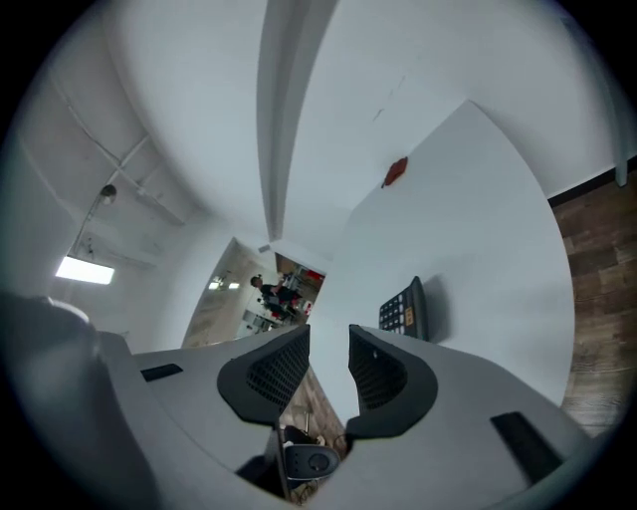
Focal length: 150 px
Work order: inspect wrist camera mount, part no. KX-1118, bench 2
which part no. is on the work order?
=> KX-1118
If you stretched a string from the spot at pixel column 381, row 271 straight to the calculator @ column 408, row 309, how long would it be (metres)?
=> Approx. 0.233 meters
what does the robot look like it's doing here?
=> It looks like the open gripper is approaching a dark calculator on a white table, maybe to pick it up.
Out of the calculator @ column 408, row 309 and the spot at pixel column 210, row 200, which one is the farther away?
=> The spot at pixel column 210, row 200
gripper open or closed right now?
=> Open
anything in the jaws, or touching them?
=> No, there's nothing between the jaws and they don't appear to be touching anything.
